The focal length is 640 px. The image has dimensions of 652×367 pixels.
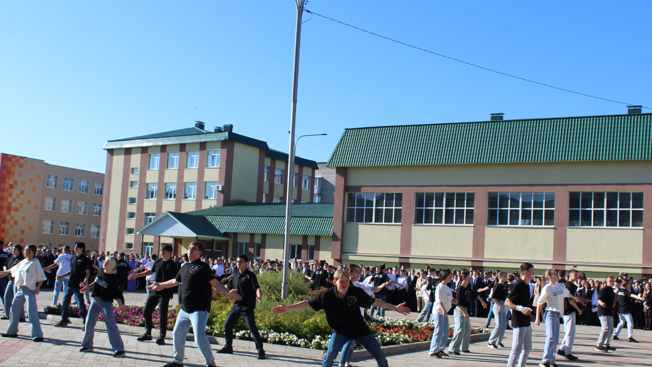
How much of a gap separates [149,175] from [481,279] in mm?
35102

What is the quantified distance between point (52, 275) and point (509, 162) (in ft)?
71.2

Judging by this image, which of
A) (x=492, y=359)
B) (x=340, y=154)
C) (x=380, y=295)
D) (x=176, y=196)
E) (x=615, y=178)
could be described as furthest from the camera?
(x=176, y=196)

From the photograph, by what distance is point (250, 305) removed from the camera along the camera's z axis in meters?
11.1

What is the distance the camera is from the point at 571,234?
30514 millimetres

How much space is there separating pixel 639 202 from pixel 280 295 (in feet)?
64.9

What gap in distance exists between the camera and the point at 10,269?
1332cm

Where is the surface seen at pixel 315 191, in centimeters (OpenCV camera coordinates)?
(-122, 85, 7107)

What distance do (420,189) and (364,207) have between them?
3.56 meters

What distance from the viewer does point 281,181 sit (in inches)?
2226

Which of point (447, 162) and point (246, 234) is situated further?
point (246, 234)

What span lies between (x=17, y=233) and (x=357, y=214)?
4485 centimetres

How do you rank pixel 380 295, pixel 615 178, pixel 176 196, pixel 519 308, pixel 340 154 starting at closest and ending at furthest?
pixel 519 308 < pixel 380 295 < pixel 615 178 < pixel 340 154 < pixel 176 196

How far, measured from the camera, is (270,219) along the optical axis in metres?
41.1

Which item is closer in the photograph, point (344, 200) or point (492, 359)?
point (492, 359)

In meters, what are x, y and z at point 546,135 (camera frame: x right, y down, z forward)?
(10.90, -2.38, 31.47)

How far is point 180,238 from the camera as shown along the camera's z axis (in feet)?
142

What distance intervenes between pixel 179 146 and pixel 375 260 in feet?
76.3

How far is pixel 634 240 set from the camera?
2924 centimetres

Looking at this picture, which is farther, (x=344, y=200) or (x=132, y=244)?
(x=132, y=244)

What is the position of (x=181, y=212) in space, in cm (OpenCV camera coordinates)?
(-1119, 223, 4909)

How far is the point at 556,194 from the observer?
30997mm

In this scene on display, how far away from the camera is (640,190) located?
29212 mm
